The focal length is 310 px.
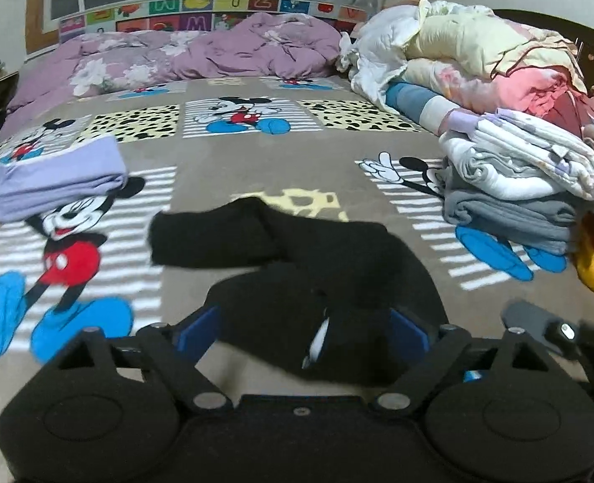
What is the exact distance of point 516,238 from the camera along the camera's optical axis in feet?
1.273

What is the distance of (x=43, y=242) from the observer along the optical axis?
30.5 centimetres

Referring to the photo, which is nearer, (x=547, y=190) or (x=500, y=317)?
(x=500, y=317)

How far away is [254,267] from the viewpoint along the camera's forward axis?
0.302m

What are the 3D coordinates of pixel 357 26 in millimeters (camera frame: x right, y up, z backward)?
(325, 1179, -1379)

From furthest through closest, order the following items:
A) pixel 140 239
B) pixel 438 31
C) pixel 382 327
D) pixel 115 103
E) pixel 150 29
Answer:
pixel 150 29, pixel 115 103, pixel 438 31, pixel 140 239, pixel 382 327

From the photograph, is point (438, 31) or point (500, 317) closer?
point (500, 317)

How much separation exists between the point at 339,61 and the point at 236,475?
1.501 meters

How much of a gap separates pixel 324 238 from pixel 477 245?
0.237 meters

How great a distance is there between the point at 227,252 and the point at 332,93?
92.0cm

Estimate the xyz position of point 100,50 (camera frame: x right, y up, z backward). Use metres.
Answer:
(-0.924, 0.884, -1.025)

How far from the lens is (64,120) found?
728 mm

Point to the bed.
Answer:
[322,169]

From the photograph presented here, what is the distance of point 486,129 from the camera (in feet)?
1.237

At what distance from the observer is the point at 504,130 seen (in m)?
0.364

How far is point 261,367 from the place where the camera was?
0.226 m

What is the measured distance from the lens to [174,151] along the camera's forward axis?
526 mm

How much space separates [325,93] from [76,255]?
964 mm
